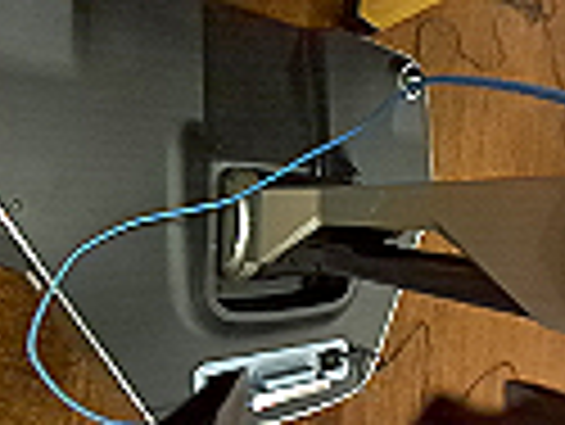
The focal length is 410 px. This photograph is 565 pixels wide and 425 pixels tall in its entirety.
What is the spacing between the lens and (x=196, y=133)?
48.1cm

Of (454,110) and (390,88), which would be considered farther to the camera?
(454,110)

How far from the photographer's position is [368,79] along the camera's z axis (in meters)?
0.648

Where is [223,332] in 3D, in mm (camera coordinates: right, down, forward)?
(-66, 137, 474)

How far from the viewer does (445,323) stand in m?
1.200

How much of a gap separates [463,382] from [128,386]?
1.148m

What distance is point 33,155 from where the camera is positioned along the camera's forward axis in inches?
15.89

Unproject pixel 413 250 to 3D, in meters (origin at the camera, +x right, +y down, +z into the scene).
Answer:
(0.096, 0.028, 0.295)

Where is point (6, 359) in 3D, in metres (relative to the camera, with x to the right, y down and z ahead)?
(-0.414, 0.222, 0.645)

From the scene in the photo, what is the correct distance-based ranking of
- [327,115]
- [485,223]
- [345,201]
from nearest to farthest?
[485,223]
[345,201]
[327,115]

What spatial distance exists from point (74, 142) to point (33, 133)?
0.034m

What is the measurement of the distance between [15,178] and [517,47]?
4.968ft

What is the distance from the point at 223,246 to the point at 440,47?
1.011 meters

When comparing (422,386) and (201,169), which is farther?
(422,386)

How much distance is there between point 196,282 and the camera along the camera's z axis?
0.453 meters

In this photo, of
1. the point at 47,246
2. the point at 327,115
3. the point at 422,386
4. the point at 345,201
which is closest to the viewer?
the point at 345,201

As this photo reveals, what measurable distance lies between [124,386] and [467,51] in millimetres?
1256

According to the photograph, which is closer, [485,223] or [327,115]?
[485,223]

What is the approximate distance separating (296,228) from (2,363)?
55.5 cm

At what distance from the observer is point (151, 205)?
44.6 centimetres

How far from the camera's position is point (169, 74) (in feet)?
1.563

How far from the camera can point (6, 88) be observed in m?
0.399

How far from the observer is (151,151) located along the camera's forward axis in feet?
1.492
